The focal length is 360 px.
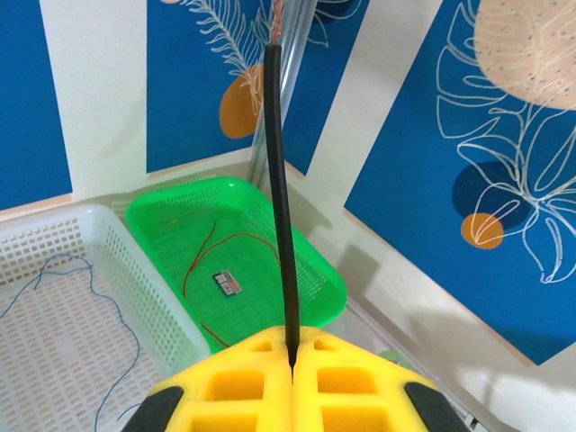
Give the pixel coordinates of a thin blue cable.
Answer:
(100, 296)

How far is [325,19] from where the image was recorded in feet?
2.022

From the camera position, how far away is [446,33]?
494 millimetres

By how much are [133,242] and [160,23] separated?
1.054 feet

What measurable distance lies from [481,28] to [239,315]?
1.849 feet

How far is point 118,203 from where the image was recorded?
640 millimetres

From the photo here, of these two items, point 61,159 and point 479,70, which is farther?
point 61,159

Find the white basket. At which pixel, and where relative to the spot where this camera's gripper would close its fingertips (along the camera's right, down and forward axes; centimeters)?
(55,234), offset (-37.1, -0.5, 46.2)

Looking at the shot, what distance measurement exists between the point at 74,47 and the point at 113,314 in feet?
1.265

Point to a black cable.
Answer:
[279, 198]

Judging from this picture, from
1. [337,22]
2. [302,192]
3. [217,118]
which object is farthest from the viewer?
[302,192]

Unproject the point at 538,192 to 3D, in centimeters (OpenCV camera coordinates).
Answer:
(34.1, -3.2, 47.8)

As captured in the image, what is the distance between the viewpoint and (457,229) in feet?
1.877

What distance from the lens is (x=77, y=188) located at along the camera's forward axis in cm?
56.4

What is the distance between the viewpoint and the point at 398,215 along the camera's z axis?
642mm

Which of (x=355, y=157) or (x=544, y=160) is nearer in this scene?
(x=544, y=160)

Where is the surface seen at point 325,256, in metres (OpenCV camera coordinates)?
(0.083, 0.094, 0.804)

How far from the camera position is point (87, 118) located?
1.655 ft

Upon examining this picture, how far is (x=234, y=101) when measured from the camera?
0.681 m

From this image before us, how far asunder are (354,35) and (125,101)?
1.255 feet
